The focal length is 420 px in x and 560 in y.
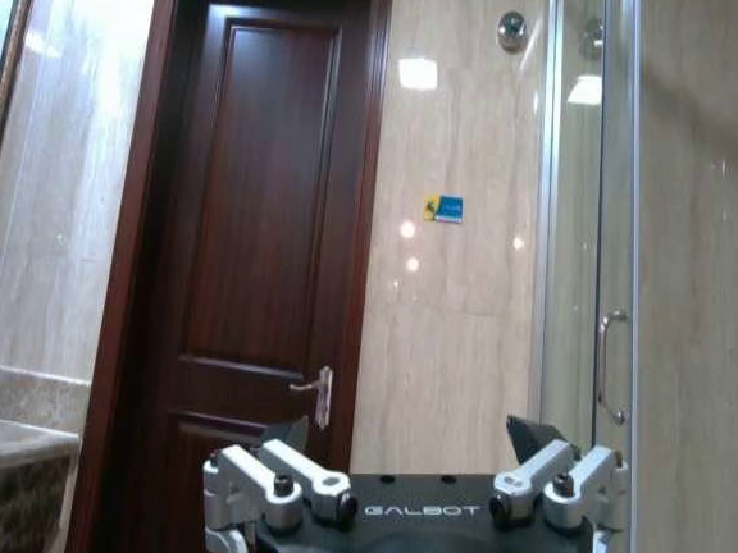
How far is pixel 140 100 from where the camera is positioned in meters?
1.371

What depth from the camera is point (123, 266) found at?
4.243ft

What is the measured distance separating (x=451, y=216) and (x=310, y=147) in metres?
0.518

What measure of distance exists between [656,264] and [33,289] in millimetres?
1872

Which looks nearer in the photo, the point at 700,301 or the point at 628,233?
the point at 628,233

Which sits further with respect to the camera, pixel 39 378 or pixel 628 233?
pixel 39 378

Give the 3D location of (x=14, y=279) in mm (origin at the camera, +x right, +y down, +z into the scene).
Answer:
(-1111, 9, 1336)

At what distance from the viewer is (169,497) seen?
4.180ft

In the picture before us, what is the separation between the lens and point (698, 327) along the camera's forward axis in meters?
1.090

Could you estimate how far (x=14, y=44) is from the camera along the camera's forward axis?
1335mm

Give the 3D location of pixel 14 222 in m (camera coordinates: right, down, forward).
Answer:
(-1.133, -0.130, 1.366)

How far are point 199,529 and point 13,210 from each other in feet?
3.190

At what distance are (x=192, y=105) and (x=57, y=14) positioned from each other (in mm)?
506

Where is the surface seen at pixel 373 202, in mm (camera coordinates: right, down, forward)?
(13, -167, 1262)

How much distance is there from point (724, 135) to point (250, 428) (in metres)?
1.549

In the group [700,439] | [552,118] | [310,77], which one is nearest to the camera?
[700,439]

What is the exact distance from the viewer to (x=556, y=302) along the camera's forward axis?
1123 millimetres

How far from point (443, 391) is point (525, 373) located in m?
0.237

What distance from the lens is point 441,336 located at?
1.192 metres

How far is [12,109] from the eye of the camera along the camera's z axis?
142.8cm

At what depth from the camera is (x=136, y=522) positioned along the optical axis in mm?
1270

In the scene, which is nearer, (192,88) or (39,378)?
(39,378)

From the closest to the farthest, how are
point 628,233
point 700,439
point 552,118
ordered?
point 628,233 → point 700,439 → point 552,118
